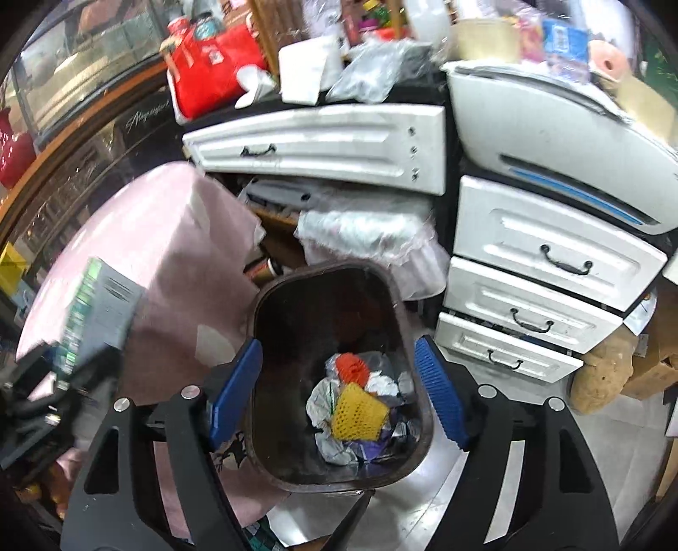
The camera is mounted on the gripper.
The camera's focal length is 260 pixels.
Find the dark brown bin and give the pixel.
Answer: (271,305)
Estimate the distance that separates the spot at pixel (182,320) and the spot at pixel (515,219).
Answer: 0.471 m
